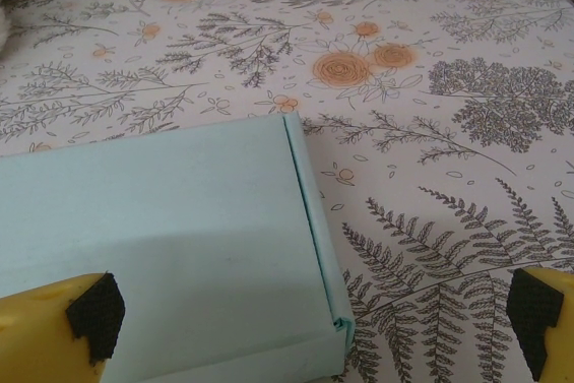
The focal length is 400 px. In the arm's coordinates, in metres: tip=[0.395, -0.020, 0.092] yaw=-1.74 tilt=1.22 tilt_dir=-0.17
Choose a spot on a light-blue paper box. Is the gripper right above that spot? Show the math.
Light-blue paper box: pixel (203, 217)
Where the gripper would land: (317, 342)
Gap right in the picture ≈ -0.042 m
Gap up in the picture ≈ 0.044 m
Picture right, in the arm's axes = (cos(yaw), sin(yaw)) = (cos(-1.74), sin(-1.74)) = (-0.168, -0.986)
Picture up, in the arm's axes = (-sin(yaw), cos(yaw)) = (0.986, -0.168)
Move = gap right * picture right + gap up * picture up = -0.042 * (-0.168, -0.986) + 0.044 * (0.986, -0.168) = (0.050, 0.034) m
Target = tip + move = (0.395, -0.020) + (0.050, 0.034) = (0.445, 0.014) m
Length of the move = sqrt(0.050^2 + 0.034^2) = 0.060 m
Lined up (within 0.02 m)? 0.060 >= 0.02, so no
